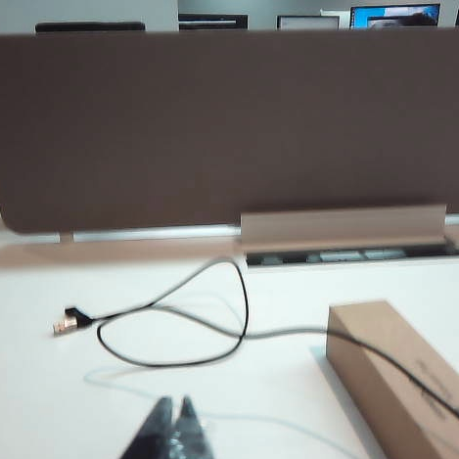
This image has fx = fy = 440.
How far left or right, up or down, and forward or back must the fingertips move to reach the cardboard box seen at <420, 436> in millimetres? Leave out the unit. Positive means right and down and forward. [156, 208, 152]
